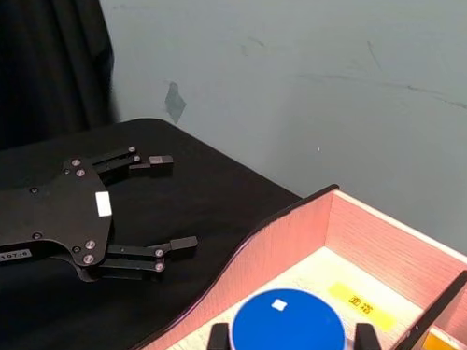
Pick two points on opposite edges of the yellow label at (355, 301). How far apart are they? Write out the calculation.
Physical span ≈ 5.0 cm
Opposite edges: (331, 286), (392, 326)
Span in pixels = √((392 - 331)² + (326 - 286)²) = 73 px
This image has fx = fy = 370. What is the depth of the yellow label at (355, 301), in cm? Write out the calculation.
Depth = focal length · physical span / span in pixels = 370 · 5.0 / 73 = 25.3 cm
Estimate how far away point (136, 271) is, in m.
0.235
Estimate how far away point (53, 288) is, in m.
0.360
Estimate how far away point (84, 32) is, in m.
0.720
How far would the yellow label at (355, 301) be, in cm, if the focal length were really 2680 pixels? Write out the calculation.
Depth = focal length · physical span / span in pixels = 2680 · 5.0 / 73 = 183.6 cm
